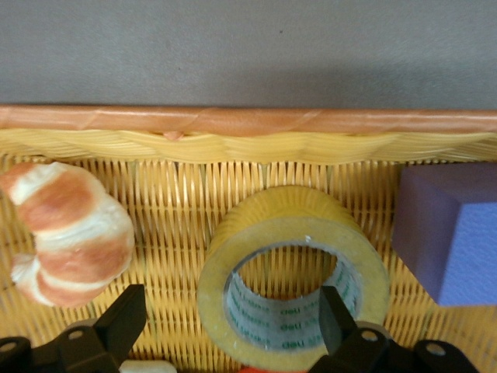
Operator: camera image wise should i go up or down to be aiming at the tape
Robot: In the camera picture, the jaws need to travel toward the tape by going down.
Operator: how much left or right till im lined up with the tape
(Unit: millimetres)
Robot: The TCP must translate sideways to align with the tape, by 25 mm right.
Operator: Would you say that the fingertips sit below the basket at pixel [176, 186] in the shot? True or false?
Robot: True.
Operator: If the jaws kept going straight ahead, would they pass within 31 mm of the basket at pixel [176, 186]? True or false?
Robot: false
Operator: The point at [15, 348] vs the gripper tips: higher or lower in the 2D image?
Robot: In the 2D image, the point at [15, 348] appears lower than the gripper tips.
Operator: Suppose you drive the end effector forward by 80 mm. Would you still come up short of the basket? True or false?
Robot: false
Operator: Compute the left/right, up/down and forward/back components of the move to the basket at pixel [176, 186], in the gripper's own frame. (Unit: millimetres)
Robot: The fingertips will meet the basket at pixel [176, 186] after a gripper-frame move of 40 mm left, 61 mm up and 45 mm forward.
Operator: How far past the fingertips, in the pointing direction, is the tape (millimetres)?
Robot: The remaining forward travel before the fingers are even with the tape is 34 mm.
